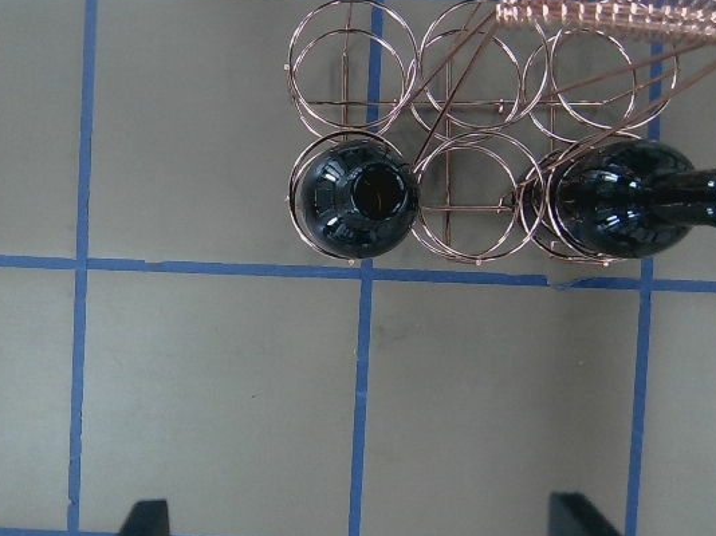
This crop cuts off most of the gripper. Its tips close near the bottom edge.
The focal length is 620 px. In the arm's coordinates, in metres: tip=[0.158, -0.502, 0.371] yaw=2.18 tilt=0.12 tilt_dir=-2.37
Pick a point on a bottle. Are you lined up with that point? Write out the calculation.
Bottle: pixel (629, 200)
Spot straight below the gripper: (333, 359)
Error right in the image ≈ 0.166 m
Error up in the image ≈ 0.105 m
Image right, in the arm's axes = (cos(yaw), sin(yaw)) = (cos(2.18), sin(2.18)) = (-0.572, 0.820)
Image up, in the arm's axes = (-sin(yaw), cos(yaw)) = (-0.820, -0.572)
Move = error right · image right + error up · image up = 0.166 · (-0.572, 0.820) + 0.105 · (-0.820, -0.572) = (-0.181, 0.076) m
Goal = tip + move = (0.158, -0.502) + (-0.181, 0.076) = (-0.023, -0.426) m
Distance to move = √((-0.181)² + 0.076²) = 0.196 m
Lined up (within 0.02 m)? 0.196 ≥ 0.02, so no
